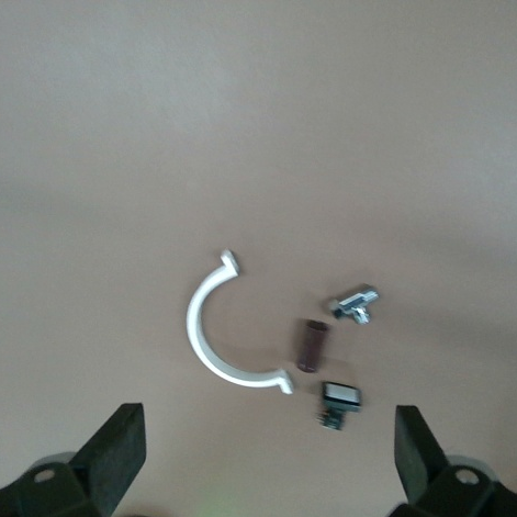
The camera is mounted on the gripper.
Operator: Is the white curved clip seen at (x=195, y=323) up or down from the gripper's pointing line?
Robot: Down.
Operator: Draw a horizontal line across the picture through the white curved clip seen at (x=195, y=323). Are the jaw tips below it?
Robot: Yes.
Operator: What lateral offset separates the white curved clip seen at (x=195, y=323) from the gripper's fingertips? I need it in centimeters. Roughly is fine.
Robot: Left: 12 cm.
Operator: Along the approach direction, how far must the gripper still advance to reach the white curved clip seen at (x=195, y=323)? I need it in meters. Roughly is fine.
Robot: 0.37 m.
